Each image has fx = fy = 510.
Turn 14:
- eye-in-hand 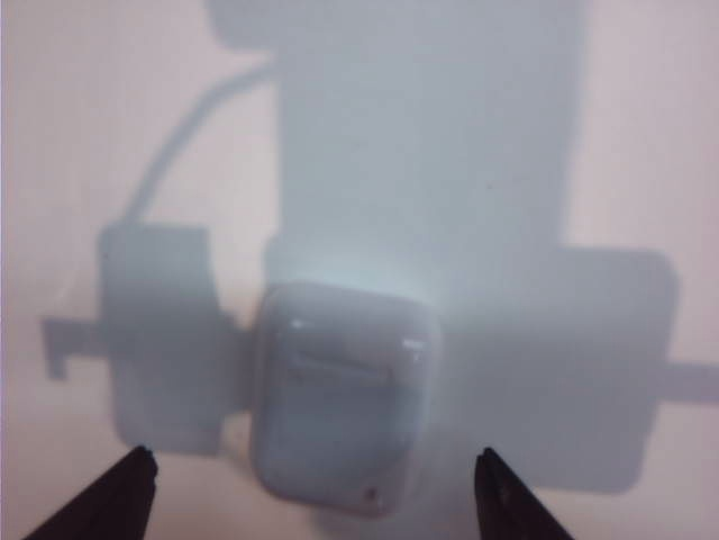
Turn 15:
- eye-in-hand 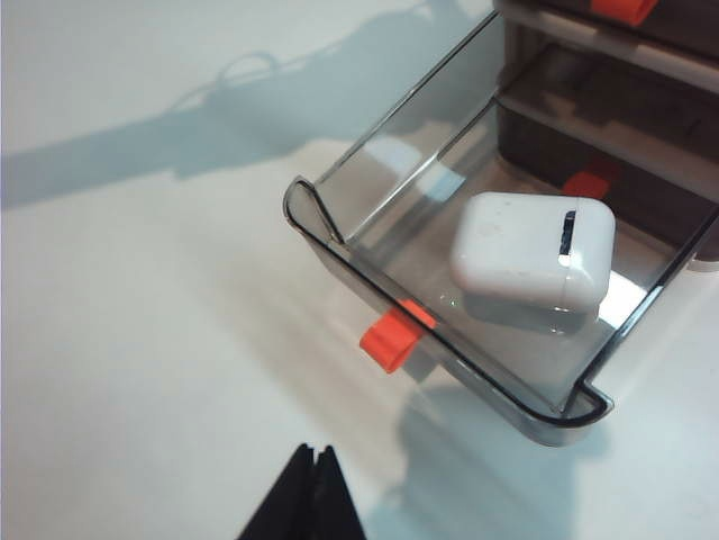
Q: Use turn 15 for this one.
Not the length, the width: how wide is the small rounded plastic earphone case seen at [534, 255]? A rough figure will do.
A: around 55 millimetres
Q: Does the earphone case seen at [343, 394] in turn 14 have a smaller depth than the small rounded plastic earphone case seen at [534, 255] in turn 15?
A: yes
